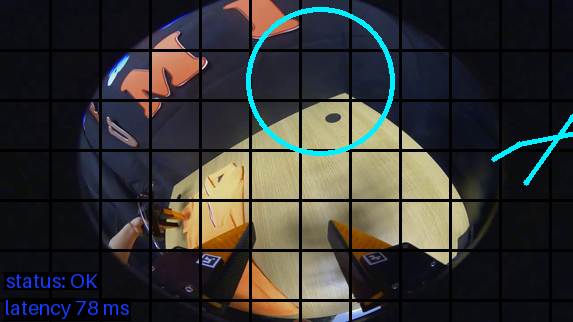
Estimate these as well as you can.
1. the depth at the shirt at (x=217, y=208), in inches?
16.0
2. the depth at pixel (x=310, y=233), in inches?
10.0
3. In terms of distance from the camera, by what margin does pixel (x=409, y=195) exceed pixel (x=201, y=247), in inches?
4.7
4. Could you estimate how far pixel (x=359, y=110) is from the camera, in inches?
15.5
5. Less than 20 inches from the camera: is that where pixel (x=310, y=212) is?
yes
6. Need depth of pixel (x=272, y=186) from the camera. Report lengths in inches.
14.8
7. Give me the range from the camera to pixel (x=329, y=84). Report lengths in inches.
17.5
